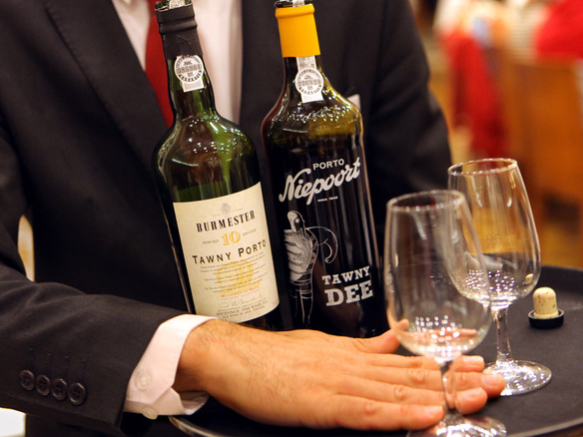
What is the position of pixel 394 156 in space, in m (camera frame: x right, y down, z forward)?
(0.14, -0.08, 1.05)

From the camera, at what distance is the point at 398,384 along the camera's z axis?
67cm

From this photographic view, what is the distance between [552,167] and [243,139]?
2.67 meters

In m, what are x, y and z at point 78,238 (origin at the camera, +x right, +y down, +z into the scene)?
(-0.26, 0.03, 0.96)

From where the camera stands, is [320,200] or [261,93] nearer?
[320,200]

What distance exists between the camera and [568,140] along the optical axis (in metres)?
3.01

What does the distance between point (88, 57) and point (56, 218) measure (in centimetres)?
20

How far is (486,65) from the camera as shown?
3861 mm

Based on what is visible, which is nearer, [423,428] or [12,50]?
[423,428]

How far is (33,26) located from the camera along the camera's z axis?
3.06ft

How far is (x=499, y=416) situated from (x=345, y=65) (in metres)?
0.53

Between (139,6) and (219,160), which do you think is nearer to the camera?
(219,160)

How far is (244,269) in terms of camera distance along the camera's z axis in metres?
0.74

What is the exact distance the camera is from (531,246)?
0.74 meters

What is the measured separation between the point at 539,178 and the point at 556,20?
2.35ft

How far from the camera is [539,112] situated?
10.3ft

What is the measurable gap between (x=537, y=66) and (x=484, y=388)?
254 centimetres

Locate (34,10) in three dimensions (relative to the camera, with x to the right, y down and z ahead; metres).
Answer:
(-0.31, -0.25, 0.93)

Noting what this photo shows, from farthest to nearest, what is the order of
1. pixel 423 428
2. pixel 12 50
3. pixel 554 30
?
pixel 554 30
pixel 12 50
pixel 423 428

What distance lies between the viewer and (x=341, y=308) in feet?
2.54

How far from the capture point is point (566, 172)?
3108 mm

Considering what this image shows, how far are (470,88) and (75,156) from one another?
3.35m

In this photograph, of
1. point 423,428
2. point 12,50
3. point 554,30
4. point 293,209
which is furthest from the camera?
point 554,30
